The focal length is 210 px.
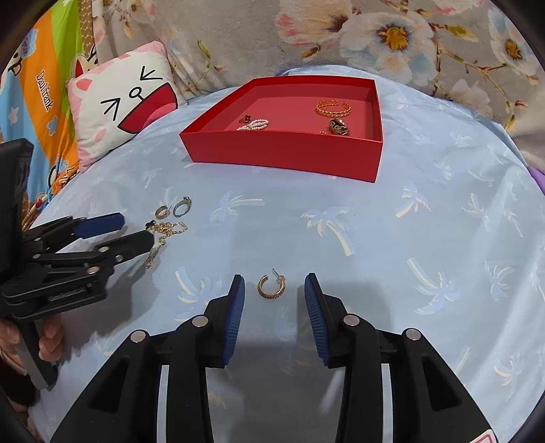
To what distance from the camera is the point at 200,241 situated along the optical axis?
0.173 metres

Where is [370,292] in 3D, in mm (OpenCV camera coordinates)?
(64, 42, 125)

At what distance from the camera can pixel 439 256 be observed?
13.0 centimetres

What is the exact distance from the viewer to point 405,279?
0.125 m

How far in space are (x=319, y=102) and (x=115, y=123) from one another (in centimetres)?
50.9

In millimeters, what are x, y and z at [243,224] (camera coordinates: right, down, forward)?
(-26, -4, 180)

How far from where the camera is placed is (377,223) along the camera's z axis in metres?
0.162

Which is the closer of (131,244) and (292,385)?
(292,385)

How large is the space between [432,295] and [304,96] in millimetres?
399

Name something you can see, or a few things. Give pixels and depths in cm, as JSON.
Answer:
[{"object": "red tray", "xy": [283, 153], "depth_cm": 21.2}, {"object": "cat-face pillow", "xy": [126, 109], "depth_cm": 39.1}]

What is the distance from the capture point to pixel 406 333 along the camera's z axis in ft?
0.217

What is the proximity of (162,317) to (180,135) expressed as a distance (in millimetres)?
221

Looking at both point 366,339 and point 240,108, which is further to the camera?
point 240,108

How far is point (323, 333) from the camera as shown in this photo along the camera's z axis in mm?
79

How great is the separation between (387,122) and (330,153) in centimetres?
18.6

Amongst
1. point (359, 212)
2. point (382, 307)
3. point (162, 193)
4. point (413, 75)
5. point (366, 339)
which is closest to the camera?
point (366, 339)

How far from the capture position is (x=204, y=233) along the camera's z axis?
7.04 inches

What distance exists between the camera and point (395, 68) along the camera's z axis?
30.0cm
